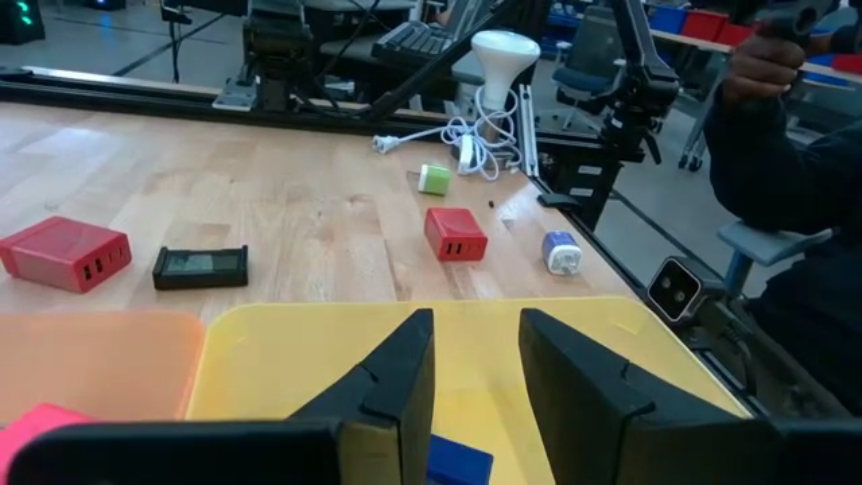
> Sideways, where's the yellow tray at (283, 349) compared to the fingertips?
left 9.0cm
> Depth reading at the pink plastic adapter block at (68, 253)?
28.8cm
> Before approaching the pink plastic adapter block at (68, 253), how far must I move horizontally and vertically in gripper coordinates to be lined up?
left 25.5cm, down 4.7cm
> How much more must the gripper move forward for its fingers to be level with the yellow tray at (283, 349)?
10.1cm
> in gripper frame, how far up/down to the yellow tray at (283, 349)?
down 7.4cm
